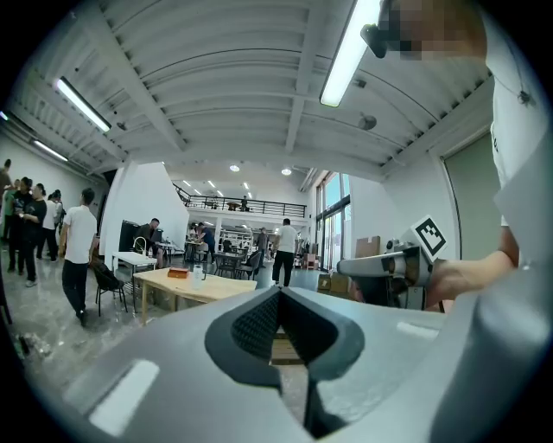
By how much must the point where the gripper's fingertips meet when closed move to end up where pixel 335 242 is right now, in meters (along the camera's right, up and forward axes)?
(2.140, -0.651, 4.492)

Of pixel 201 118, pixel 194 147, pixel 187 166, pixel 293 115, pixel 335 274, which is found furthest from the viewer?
pixel 187 166

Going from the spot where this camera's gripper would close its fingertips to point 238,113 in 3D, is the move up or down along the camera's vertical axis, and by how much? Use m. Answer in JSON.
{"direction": "up", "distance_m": 1.509}

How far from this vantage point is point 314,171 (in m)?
6.006

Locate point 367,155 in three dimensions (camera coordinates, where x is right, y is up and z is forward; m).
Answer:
(1.554, 1.189, 1.849)

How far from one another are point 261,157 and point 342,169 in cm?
139.6

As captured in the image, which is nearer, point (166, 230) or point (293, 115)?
point (293, 115)

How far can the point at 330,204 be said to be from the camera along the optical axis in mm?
5319

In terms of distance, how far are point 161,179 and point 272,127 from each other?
168.02 inches

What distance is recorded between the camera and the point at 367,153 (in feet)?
5.949

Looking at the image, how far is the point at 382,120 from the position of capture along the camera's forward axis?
113.4 cm

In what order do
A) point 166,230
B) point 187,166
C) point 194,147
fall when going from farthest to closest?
point 187,166, point 166,230, point 194,147

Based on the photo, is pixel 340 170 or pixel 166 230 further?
pixel 166 230

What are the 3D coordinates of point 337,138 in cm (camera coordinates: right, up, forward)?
(89.6, 128.4, 166.7)

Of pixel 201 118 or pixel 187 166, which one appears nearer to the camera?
pixel 201 118

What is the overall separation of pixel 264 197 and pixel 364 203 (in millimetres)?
5335

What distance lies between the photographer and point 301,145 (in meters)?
1.937

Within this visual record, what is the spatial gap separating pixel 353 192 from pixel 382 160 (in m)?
1.338

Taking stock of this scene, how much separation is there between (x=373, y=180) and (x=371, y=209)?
664 millimetres

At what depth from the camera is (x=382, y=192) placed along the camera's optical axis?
2.167 meters

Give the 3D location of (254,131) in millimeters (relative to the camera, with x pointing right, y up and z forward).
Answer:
(-350, 1385, 1692)

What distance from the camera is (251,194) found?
7.495 m

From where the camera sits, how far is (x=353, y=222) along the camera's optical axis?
3.114 m

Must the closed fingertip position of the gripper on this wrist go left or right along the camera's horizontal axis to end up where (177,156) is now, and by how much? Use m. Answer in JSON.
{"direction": "left", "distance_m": 1.848}

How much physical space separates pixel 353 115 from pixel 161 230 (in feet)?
16.618

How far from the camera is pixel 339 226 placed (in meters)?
4.463

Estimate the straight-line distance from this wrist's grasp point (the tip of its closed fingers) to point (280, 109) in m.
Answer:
1.893
